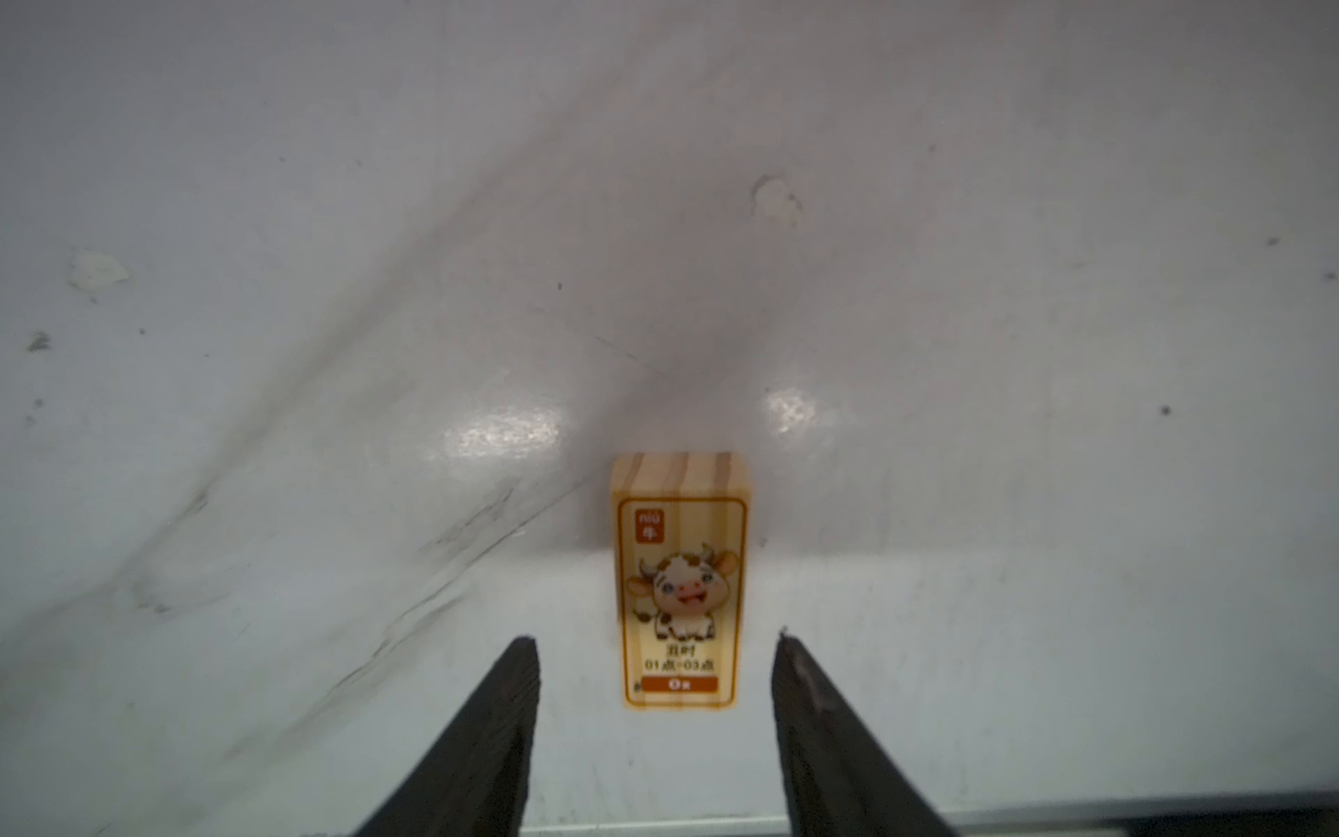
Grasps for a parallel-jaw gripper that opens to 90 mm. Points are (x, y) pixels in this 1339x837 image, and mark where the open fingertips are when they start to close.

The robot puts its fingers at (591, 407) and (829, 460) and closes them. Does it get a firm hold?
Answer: No

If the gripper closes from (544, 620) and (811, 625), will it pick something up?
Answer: Yes

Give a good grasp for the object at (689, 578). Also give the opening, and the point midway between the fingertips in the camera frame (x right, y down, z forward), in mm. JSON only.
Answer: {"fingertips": [[576, 572], [780, 574]], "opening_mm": 50, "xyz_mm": [6, 40, 114]}

